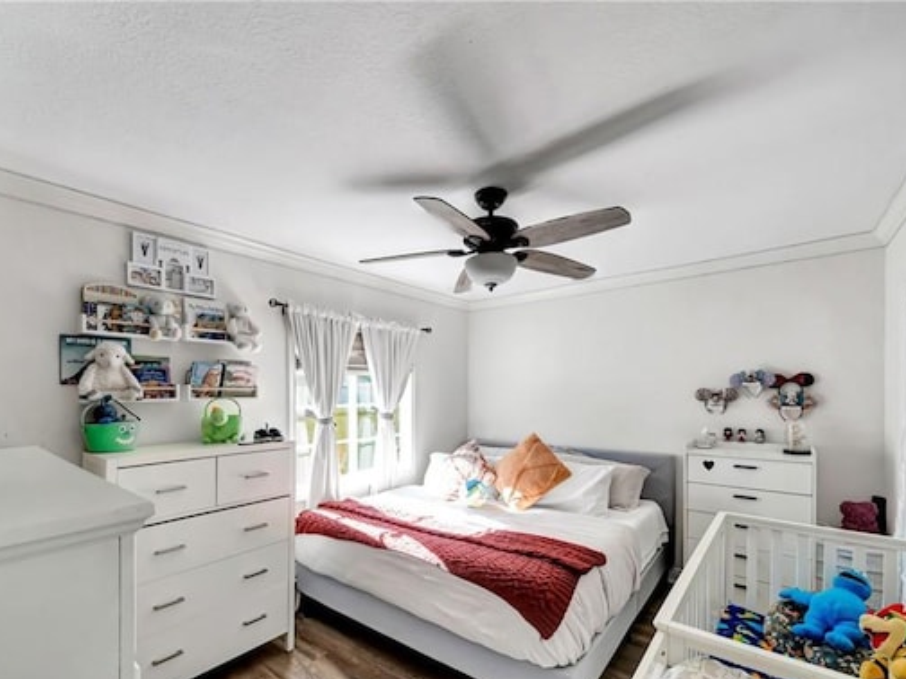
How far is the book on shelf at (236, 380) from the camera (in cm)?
276.4
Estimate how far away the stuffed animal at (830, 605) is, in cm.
164.5
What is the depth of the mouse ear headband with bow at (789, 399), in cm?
293.2
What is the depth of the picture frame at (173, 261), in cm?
248.4
